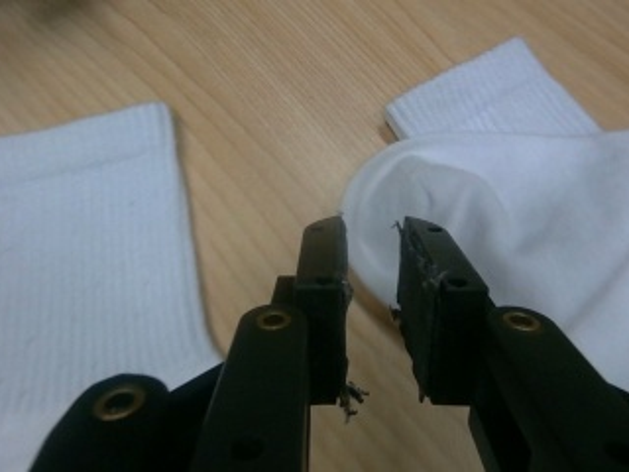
**How far is pixel x=234, y=250 away from the folded sock seen at x=543, y=207? (Unit: meters)**
about 0.102 m

**The folded sock seen at x=543, y=207 is how far from the camera? (Unit: meters)**
about 0.130 m

**Kindly provide the distance between pixel x=545, y=217 and pixel x=567, y=189. (Unit: meters)**
about 0.013 m

**Nearer to camera: pixel x=545, y=217, or pixel x=36, y=170?**
pixel x=545, y=217

**quick q: pixel x=403, y=394 under 0.074 m from the cam?**
no

**Depth estimate for pixel x=567, y=189, please. (Unit: meters)**
about 0.132 m

**Pixel x=354, y=349 from pixel x=403, y=394, distance? (Unit: meters)**
about 0.020 m

